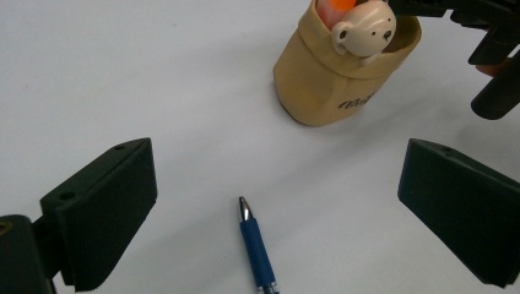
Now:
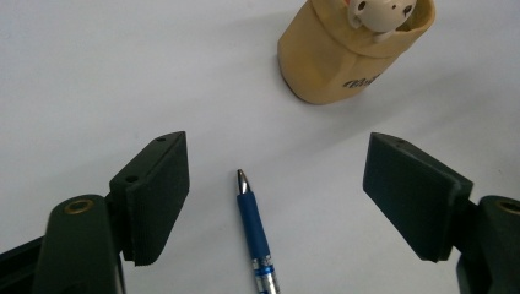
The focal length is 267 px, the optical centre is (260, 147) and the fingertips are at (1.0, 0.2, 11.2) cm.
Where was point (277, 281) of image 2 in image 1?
out of view
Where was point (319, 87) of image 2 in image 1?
[315, 110]
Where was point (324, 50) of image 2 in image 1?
[315, 76]
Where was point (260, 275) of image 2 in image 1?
out of view
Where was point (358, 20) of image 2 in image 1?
[343, 47]
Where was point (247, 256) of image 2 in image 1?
[252, 284]
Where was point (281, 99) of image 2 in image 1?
[279, 124]
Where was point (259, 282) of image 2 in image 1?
out of view
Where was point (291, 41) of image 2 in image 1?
[284, 68]
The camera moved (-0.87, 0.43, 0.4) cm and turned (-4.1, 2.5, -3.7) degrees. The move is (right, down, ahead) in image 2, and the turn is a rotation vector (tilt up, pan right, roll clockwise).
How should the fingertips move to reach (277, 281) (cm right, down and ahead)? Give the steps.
Match in image 1: out of view, so can't triangulate
Estimated depth: about 16.1 cm
Right of the camera = (x - centre x) * depth / focal length = (277 - 260) * 16.1 / 267 = 1.0 cm
Down from the camera = (y - centre y) * depth / focal length = (281 - 147) * 16.1 / 267 = 8.1 cm
From the fingertips = (right, down, depth) - fingertips = (1.0, 8.1, 16.1) - (1.0, 0.2, 11.2) = (0.0, 7.9, 4.9) cm
Would closing now pinch that exact spot? no
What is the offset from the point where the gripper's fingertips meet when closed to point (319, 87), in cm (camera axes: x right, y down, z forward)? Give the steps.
Match in image 1: (315, 110)
Lens distortion: small
Without the rotation = (315, 110) rotated by (4.1, -2.5, 3.7) degrees = (306, 94)
Parallax in x = 306 - 319 = -13 px
Pixels from centre = 306 - 260 = 46 px
Depth = (focal length * move right - pixels from centre * move ahead) / parallax = (267 * (-0.87) - 46 * 0.4) / (-13) = (-232.29 - 18.4) / (-13) = -250.69 / (-13) = 19.3 cm
Right of the camera = (x - centre x) * depth / focal length = (319 - 260) * 19.3 / 267 = 4.3 cm
Down from the camera = (y - centre y) * depth / focal length = (87 - 147) * 19.3 / 267 = -4.3 cm
From the fingertips = (right, down, depth) - fingertips = (4.3, -4.3, 19.3) - (1.0, 0.2, 11.2) = (3.3, -4.5, 8.1) cm
Would closing now pinch that exact spot? no
